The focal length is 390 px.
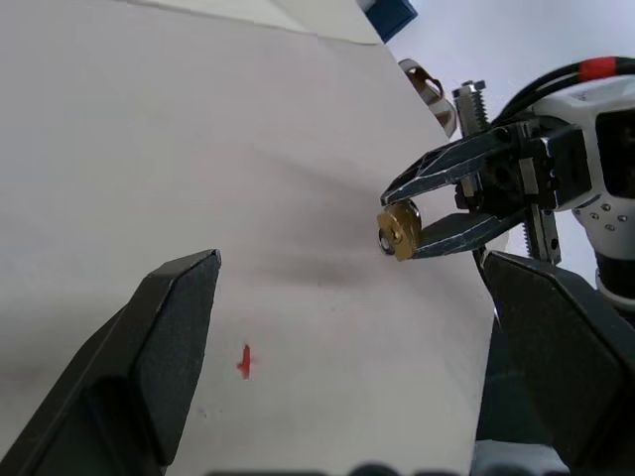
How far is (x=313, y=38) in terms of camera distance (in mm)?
440

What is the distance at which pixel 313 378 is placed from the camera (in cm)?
20.1

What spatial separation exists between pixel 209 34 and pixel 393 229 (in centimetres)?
21.6

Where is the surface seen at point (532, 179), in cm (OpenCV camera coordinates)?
(10.3, -2.9, 18.7)

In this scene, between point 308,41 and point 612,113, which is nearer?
point 612,113

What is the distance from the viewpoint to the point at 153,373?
0.06m

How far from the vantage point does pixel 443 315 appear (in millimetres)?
346

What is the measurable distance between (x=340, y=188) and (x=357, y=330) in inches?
4.76

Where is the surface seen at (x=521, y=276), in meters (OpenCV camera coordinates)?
(0.045, 0.008, 0.086)

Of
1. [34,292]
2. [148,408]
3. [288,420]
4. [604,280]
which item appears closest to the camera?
[148,408]

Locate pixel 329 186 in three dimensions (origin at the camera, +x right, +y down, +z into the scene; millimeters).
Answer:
(9, -42, 306)

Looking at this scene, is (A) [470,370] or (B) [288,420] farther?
(A) [470,370]

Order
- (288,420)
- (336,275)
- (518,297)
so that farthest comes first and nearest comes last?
(336,275), (288,420), (518,297)

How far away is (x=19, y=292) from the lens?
0.412 ft

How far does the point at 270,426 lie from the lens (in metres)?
0.17

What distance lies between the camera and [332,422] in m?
0.20

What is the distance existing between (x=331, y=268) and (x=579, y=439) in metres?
0.20

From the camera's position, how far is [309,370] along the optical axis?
0.20 meters

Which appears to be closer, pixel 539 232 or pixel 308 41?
pixel 539 232

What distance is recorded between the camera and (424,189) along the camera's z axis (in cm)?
17.2

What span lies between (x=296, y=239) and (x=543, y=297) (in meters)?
0.18

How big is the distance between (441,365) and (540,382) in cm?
24.2

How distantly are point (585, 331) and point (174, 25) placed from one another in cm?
28.5
